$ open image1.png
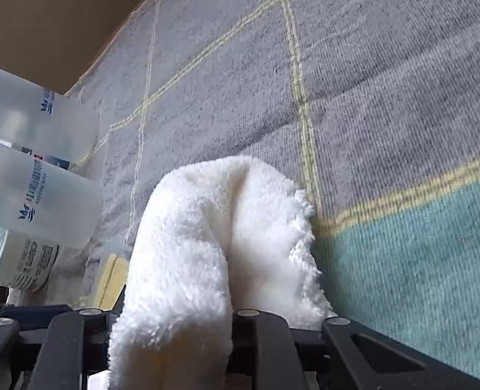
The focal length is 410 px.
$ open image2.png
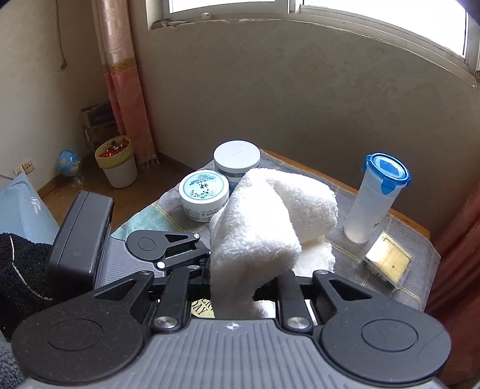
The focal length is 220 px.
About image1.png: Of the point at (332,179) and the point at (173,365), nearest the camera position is the point at (173,365).
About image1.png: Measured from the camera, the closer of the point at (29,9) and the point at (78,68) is the point at (29,9).
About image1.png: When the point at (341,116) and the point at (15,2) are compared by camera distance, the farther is the point at (15,2).
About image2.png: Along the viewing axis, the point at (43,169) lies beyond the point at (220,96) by 34 cm.
